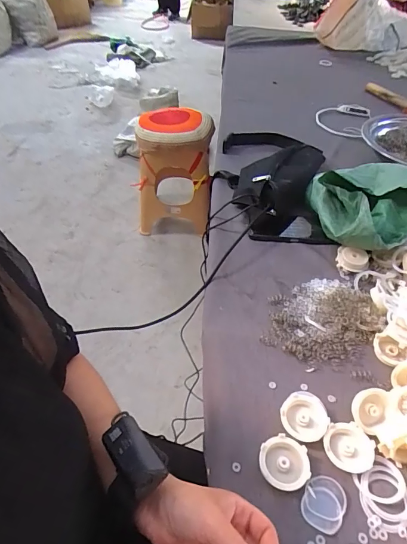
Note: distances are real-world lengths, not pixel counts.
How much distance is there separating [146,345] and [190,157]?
0.754m

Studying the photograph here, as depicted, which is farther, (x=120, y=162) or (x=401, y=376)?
(x=120, y=162)

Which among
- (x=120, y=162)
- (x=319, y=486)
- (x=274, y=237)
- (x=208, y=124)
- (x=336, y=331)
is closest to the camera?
(x=319, y=486)

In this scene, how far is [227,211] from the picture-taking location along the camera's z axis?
0.761 metres

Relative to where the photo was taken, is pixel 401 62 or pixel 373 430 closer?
pixel 373 430

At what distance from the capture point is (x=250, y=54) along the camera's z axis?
1822 mm

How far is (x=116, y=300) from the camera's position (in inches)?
60.47

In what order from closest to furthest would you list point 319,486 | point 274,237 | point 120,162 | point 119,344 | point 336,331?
1. point 319,486
2. point 336,331
3. point 274,237
4. point 119,344
5. point 120,162

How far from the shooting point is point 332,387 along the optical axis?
18.77 inches

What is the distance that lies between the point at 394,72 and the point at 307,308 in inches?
56.66

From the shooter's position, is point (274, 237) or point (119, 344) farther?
point (119, 344)

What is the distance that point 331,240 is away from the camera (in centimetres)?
68.1

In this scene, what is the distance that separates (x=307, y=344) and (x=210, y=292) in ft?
0.581

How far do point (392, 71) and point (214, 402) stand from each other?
65.24 inches

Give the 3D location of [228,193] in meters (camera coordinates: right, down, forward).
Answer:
(0.061, -0.187, 0.856)

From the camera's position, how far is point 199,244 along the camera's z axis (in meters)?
1.773

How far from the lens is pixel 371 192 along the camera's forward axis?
0.675 m

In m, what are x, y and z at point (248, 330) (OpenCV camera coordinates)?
(0.068, 0.088, 0.536)

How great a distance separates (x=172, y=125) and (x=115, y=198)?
67.9 centimetres

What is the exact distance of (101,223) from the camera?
1.837 meters

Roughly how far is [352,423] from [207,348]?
0.676 feet

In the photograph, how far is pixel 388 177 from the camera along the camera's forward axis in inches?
28.12

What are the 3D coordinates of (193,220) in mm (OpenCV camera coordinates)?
(-48, -249, 1736)
